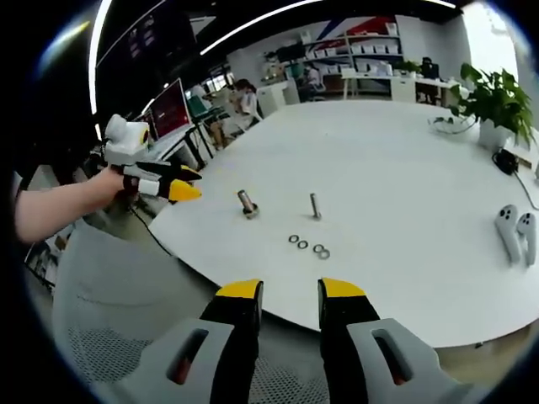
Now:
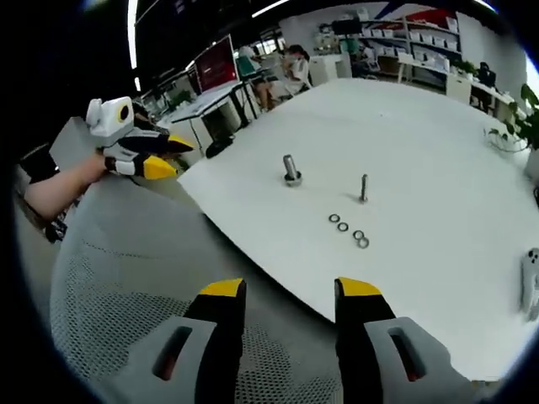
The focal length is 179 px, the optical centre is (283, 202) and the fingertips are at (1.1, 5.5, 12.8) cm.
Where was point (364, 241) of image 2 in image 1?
[325, 253]
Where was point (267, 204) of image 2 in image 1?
[230, 239]
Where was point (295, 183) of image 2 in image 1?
[253, 215]
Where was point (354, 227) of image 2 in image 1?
[314, 243]
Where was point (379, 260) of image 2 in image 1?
[343, 266]
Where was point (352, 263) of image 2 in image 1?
[317, 273]
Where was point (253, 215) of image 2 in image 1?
[220, 251]
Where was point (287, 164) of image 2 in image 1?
[242, 199]
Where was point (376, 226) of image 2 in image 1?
[334, 238]
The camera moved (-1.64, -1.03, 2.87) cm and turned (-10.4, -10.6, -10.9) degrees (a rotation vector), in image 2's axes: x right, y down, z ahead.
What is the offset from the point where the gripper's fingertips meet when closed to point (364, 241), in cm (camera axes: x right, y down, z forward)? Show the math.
In image 1: (325, 253)
Lens distortion: too large to triangulate
Estimated depth ~ 25.3 cm
Right of the camera ~ 12.7 cm
Down from the camera ~ 6.2 cm
Offset = (right, down, depth) - fingertips = (12.7, 6.2, 25.3) - (1.1, 5.5, 12.8) = (11.6, 0.7, 12.5) cm
Between the fingers? no
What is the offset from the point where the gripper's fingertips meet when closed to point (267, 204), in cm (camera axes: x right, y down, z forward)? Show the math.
In image 1: (230, 239)
Lens distortion: small
Corrected for the turn = (230, 239) rotated by (10.4, 10.6, 10.9) degrees = (262, 198)
Shift in y = 198 - 204 = -6 px, too small to triangulate
Estimated depth ~ 36.3 cm
Right of the camera ~ -3.3 cm
Down from the camera ~ 0.6 cm
Offset = (right, down, depth) - fingertips = (-3.3, 0.6, 36.3) - (1.1, 5.5, 12.8) = (-4.4, -4.9, 23.5) cm
Between the fingers? no
